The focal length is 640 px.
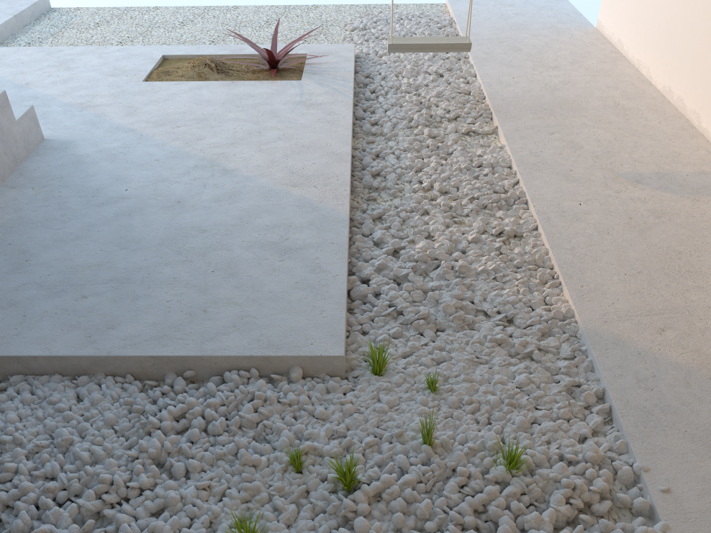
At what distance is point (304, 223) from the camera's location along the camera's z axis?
2714 mm

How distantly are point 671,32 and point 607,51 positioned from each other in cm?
81

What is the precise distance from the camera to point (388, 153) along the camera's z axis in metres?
3.47

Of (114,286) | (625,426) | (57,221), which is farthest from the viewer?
(57,221)

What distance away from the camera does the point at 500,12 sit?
5.69 metres

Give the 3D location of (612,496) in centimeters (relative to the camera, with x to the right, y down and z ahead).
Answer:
(71, 63, 171)

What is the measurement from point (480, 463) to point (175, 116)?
2770 mm

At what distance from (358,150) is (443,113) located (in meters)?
0.68

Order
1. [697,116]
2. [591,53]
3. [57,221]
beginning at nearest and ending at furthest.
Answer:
1. [57,221]
2. [697,116]
3. [591,53]

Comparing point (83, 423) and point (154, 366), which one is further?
point (154, 366)

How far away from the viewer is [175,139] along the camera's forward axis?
344 cm

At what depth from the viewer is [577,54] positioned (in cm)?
473

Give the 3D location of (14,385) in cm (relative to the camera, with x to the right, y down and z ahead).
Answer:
(-112, 39, 205)

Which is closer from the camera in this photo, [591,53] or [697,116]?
[697,116]

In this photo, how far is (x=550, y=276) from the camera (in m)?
2.51

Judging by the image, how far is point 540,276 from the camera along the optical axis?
8.22 ft

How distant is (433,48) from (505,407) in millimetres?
2389

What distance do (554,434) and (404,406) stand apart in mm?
453

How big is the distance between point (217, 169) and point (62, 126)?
1103 millimetres

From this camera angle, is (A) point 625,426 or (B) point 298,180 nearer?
(A) point 625,426

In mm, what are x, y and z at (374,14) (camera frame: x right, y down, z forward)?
(169, -2234, 5914)

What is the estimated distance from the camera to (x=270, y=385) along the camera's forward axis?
204cm

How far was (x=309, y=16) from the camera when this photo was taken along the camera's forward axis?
19.3ft
